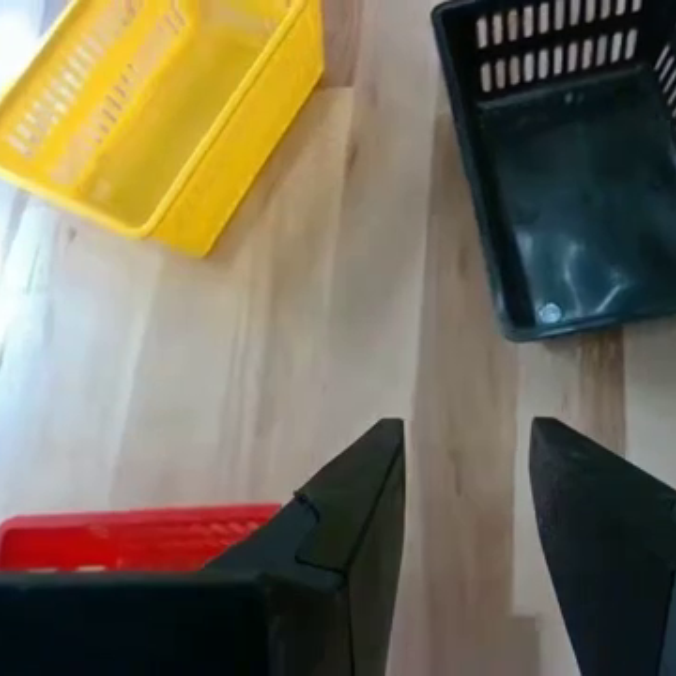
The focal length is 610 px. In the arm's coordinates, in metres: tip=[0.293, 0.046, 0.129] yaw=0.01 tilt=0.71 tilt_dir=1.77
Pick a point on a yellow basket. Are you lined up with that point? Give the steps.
Yellow basket: pixel (134, 130)
Spot straight below the gripper: (505, 512)
Gap right in the image ≈ -0.192 m
Gap up in the image ≈ 0.204 m
Image right, in the arm's axes = (cos(yaw), sin(yaw)) = (cos(0.01), sin(0.01)) = (1.000, 0.010)
Image up, in the arm's axes = (-sin(yaw), cos(yaw)) = (-0.010, 1.000)
Move = gap right × image right + gap up × image up = -0.192 × (1.000, 0.010) + 0.204 × (-0.010, 1.000) = (-0.194, 0.202) m
New position = tip + move = (0.293, 0.046) + (-0.194, 0.202) = (0.099, 0.248) m
Distance to move = √((-0.194)² + 0.202²) = 0.280 m
Lined up (within 0.02 m)? 0.280 ≥ 0.02, so no
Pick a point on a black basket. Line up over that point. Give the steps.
Black basket: pixel (646, 224)
Spot straight below the gripper: (505, 512)
Gap right in the image ≈ 0.070 m
Gap up in the image ≈ 0.123 m
Image right, in the arm's axes = (cos(yaw), sin(yaw)) = (cos(0.01), sin(0.01)) = (1.000, 0.010)
Image up, in the arm's axes = (-sin(yaw), cos(yaw)) = (-0.010, 1.000)
Move = gap right × image right + gap up × image up = 0.070 × (1.000, 0.010) + 0.123 × (-0.010, 1.000) = (0.069, 0.124) m
New position = tip + move = (0.293, 0.046) + (0.069, 0.124) = (0.362, 0.170) m
Distance to move = √(0.069² + 0.124²) = 0.142 m
Lined up before moving (within 0.02 m)? 0.142 ≥ 0.02, so no
